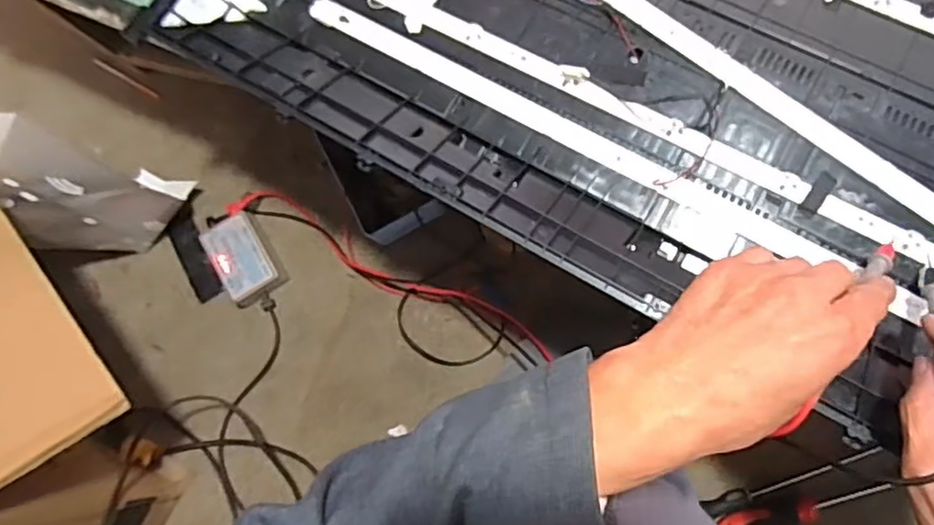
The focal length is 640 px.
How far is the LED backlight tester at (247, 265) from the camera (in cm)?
74.7
